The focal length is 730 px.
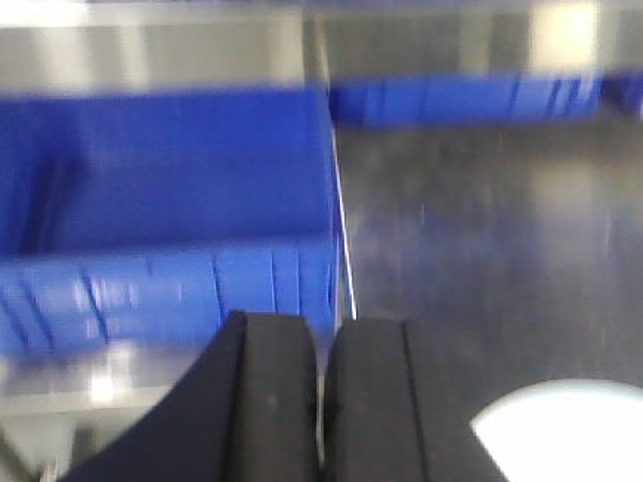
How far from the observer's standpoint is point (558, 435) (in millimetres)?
376

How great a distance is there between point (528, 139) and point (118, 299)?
0.490 m

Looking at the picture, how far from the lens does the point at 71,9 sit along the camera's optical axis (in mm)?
452

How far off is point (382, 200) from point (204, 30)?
16.5 centimetres

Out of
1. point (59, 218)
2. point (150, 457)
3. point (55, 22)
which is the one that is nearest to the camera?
point (150, 457)

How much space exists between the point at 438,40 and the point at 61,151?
0.736 m

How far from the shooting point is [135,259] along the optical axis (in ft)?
2.466

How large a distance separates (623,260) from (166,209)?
687 mm

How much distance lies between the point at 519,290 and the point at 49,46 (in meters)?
0.338

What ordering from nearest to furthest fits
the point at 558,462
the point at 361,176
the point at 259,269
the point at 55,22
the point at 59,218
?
the point at 558,462 → the point at 55,22 → the point at 361,176 → the point at 259,269 → the point at 59,218

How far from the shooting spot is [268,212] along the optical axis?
3.276 feet

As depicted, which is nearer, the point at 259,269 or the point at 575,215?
the point at 575,215

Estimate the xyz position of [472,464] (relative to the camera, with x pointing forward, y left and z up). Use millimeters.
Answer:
(83, -17, -25)

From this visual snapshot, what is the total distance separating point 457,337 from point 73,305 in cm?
51.5

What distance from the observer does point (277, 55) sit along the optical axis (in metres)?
0.479

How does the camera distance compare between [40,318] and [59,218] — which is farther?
[59,218]

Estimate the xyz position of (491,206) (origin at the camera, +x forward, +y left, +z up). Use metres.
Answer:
(0.492, -0.116, 0.024)

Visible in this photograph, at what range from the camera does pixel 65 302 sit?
79.8 centimetres

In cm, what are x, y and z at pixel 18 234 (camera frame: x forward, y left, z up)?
(95.2, 40.6, 0.9)

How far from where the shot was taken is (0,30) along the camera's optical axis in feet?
1.459

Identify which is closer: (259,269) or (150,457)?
(150,457)

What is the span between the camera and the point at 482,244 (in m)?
0.470

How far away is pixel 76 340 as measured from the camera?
2.805 feet
